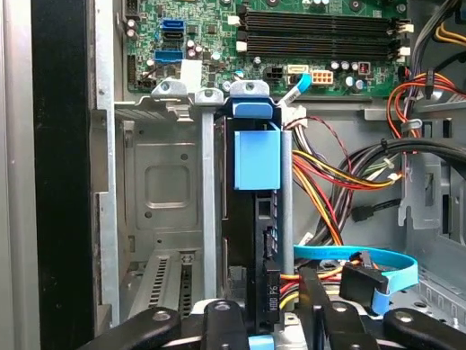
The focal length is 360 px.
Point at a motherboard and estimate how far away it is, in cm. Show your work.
Location: (231, 2)
Edge pixels: (125, 10), (406, 10)
Apparent size = 406 - 125 = 281 px
Physical size: about 23.9 cm
Depth = focal length * physical size / apparent size = 360 * 23.9 / 281 = 30.6 cm
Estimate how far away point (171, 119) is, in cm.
28.7
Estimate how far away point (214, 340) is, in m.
0.087
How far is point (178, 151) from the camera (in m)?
0.302
